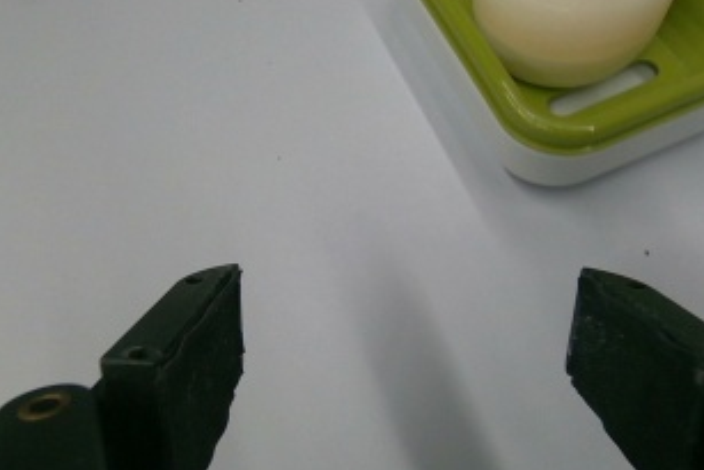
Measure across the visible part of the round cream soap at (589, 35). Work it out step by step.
Real span ≈ 5.3 cm
Edge pixels: (485, 35), (652, 35)
Span in pixels = 652 - 485 = 167 px
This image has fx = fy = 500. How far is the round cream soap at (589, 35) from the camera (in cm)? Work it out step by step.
Depth = focal length × real span / span in pixels = 500 × 5.3 / 167 = 15.9 cm
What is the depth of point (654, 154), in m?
0.177
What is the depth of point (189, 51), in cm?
23.4
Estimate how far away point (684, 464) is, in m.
0.066
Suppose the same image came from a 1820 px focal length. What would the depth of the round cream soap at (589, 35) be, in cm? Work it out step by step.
Depth = focal length × real span / span in pixels = 1820 × 5.3 / 167 = 57.8 cm
